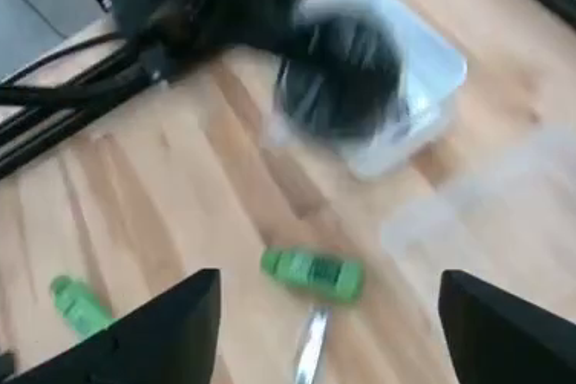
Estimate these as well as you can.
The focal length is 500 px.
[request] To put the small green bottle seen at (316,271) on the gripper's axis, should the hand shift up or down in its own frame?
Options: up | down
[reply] down
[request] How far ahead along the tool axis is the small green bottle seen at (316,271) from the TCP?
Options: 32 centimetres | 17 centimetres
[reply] 32 centimetres
